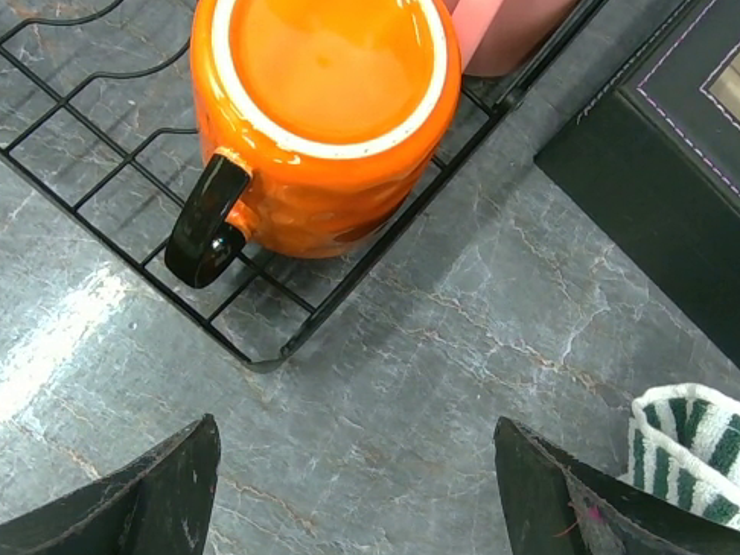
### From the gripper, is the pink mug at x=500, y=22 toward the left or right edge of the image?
right

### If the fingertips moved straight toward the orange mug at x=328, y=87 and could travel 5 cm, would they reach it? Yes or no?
No.

